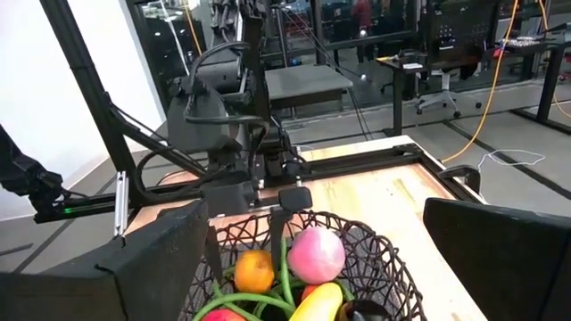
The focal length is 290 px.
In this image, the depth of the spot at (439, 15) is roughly 2.0 meters.
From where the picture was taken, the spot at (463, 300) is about 0.4 meters away.
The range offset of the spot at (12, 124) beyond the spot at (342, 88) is 1.4 meters.
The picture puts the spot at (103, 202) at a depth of 0.8 meters.
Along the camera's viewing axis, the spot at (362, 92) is 3.8 meters out.
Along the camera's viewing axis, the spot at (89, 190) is 2.9 meters out.
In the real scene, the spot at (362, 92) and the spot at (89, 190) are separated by 3.3 meters, point to point.
